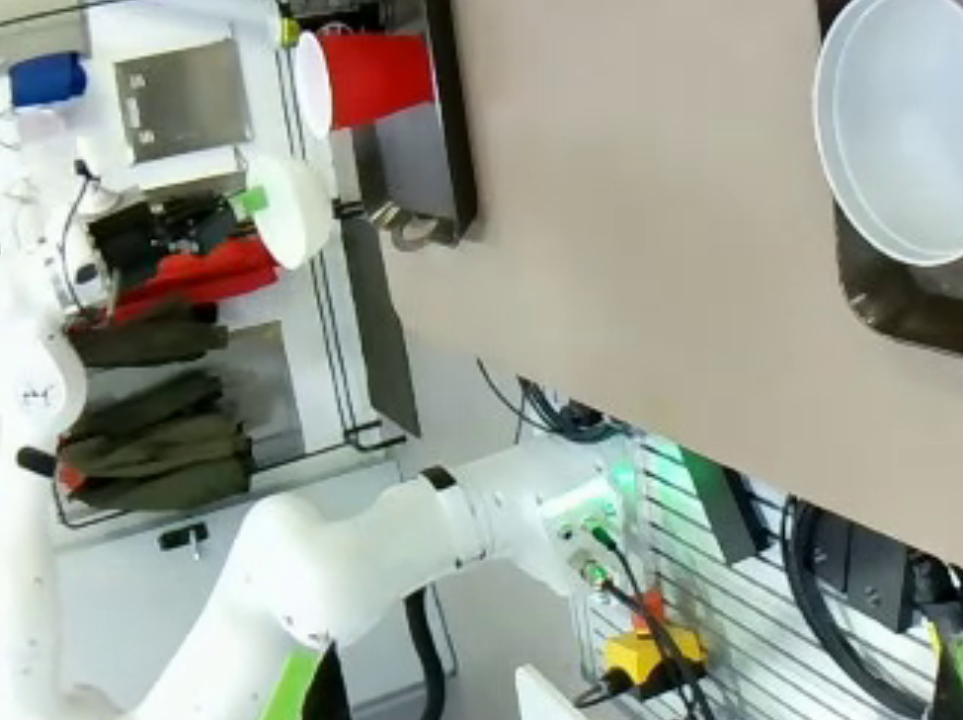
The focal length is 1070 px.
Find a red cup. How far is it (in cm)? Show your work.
Location: (360, 81)
Edge pixels: (297, 84), (434, 84)
Size in pixels = 434 - 297 = 137 px
Real size ≈ 12.7 cm
Depth = focal length * real size / size in pixels = 1070 * 12.7 / 137 = 99.2 cm
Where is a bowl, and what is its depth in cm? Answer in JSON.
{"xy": [925, 96], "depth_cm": 45.1}
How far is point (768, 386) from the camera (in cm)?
63.7
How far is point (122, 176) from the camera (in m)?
3.864
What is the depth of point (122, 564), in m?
4.162
